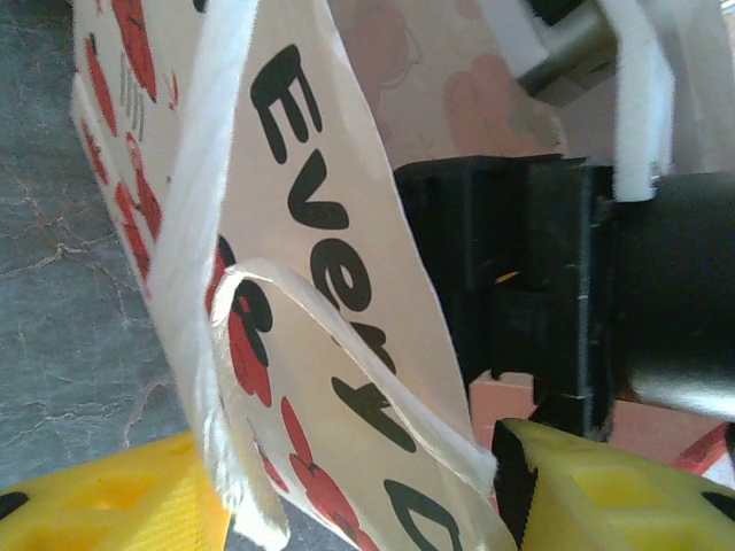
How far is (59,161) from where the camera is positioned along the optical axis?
0.829 feet

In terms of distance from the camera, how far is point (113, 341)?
26.0cm

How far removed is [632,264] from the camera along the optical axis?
0.298 ft

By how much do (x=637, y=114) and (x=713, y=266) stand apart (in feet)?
0.11

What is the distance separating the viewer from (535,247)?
8.1 centimetres

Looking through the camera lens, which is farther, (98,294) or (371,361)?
(98,294)

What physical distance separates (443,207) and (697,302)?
5.2cm

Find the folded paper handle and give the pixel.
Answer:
(345,344)

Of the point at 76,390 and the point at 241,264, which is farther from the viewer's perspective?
the point at 76,390

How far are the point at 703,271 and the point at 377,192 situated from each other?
0.06 meters

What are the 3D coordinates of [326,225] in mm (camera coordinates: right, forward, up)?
(-6, 83, 9)

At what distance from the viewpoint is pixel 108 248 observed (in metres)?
0.27

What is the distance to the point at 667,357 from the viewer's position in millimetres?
90

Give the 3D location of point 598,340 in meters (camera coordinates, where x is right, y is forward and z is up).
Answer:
(0.048, 0.090, -0.013)

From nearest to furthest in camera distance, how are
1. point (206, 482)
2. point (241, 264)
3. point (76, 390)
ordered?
1. point (206, 482)
2. point (241, 264)
3. point (76, 390)

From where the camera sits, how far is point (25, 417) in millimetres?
226

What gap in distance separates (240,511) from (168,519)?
0.085ft

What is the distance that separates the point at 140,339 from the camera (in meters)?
0.27
